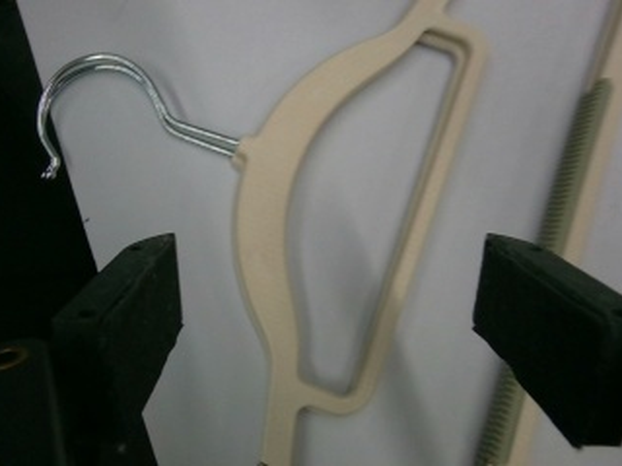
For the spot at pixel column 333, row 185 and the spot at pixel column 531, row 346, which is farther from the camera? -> The spot at pixel column 333, row 185
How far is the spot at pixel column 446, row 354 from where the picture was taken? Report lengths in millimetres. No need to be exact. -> 156 mm
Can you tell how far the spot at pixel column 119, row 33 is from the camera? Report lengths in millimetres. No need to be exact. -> 164 mm
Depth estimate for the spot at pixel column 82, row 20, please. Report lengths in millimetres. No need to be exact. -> 164 mm
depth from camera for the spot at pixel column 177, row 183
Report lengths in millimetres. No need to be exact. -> 157 mm
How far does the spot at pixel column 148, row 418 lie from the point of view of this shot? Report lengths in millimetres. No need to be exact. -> 144 mm
